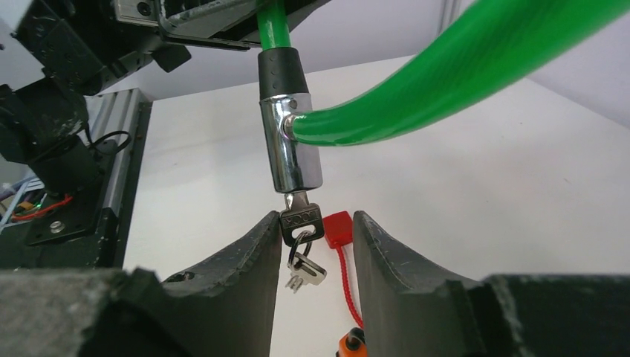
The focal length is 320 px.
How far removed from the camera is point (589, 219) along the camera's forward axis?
345mm

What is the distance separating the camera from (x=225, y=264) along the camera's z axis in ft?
0.279

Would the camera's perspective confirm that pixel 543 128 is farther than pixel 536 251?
Yes

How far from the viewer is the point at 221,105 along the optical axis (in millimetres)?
586

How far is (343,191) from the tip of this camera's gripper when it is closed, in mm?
252

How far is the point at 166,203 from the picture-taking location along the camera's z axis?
1.307 feet

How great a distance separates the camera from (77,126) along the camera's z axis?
36.7cm

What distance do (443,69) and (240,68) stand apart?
0.711 meters

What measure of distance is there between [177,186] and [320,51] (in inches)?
18.68

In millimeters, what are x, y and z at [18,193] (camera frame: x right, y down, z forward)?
(-400, 20, 423)

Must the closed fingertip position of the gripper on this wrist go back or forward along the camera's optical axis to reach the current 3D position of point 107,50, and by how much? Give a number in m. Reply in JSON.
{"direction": "forward", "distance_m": 0.090}

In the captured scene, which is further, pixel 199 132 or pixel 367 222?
pixel 199 132

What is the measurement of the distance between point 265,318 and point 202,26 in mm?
122

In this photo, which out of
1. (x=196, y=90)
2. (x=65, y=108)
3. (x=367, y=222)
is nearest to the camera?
(x=367, y=222)

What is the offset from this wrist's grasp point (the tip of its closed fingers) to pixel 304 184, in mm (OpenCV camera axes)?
(-4, -16, -22)

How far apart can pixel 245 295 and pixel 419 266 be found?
0.044 meters

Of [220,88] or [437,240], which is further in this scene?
[220,88]

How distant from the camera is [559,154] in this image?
1.419 feet

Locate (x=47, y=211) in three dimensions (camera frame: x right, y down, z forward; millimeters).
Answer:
(-324, 39, 379)

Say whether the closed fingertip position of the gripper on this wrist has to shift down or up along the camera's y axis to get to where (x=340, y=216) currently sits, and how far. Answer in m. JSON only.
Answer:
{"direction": "down", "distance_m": 0.023}

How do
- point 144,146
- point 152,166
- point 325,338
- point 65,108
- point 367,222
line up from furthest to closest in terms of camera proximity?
point 144,146 > point 152,166 > point 65,108 > point 325,338 > point 367,222

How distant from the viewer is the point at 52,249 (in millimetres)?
346

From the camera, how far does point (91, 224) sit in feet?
1.187

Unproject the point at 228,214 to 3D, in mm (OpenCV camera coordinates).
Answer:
(-106, 42, 378)

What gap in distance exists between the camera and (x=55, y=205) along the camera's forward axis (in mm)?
385

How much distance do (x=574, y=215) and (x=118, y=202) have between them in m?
0.546

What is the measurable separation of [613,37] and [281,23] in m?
0.591
